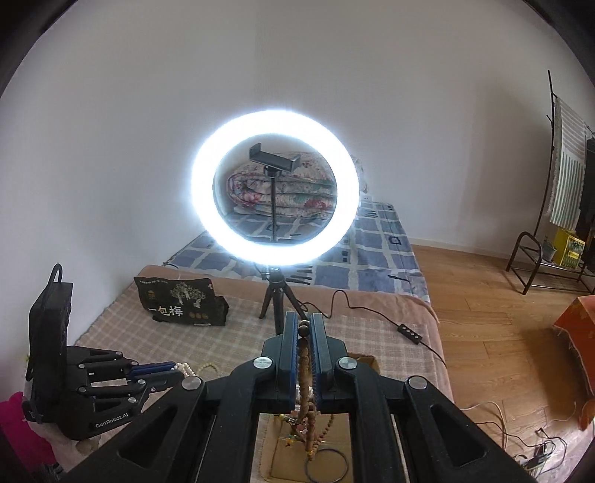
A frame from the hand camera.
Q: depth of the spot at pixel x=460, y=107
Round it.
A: 103 cm
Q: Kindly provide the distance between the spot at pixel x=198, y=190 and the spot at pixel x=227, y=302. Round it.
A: 34 cm
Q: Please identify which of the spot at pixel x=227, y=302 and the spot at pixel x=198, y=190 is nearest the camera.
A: the spot at pixel x=198, y=190
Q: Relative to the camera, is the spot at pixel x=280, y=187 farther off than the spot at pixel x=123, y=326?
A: yes
